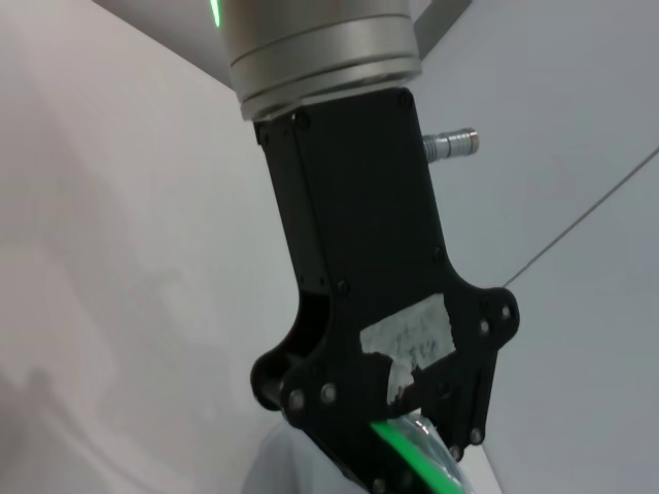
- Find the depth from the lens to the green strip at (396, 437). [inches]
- Depth: 6.8 in.
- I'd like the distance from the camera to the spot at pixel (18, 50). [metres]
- Close to 0.400 m.
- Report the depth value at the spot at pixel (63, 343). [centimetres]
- It's about 27.2 cm away.
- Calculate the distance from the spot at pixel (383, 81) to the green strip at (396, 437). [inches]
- Close to 3.8 in.
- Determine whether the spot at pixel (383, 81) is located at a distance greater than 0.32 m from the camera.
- No.
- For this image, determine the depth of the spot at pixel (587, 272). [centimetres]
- About 48.5 cm from the camera.
